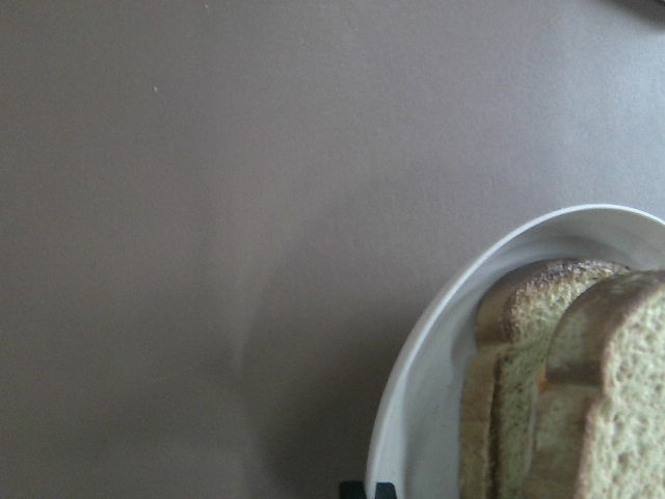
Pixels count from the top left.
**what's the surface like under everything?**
Plain, smooth grey-brown surface

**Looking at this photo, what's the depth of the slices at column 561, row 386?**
14.7 centimeters

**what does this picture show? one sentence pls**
Slices of bread in a white dish on a plain grey-brown surface, with the dish cut off at the right of the frame.

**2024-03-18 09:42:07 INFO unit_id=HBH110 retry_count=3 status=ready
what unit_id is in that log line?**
HBH110

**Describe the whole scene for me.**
A white, round-rimmed bowl or plate sits at the lower right, partly cut off by the frame, with slices of brown-crusted bread in it. The rest of the view is mostly a plain, dull grey-brown surface. There's a small dark object at the bottom edge and another dark bit in the top right corner.

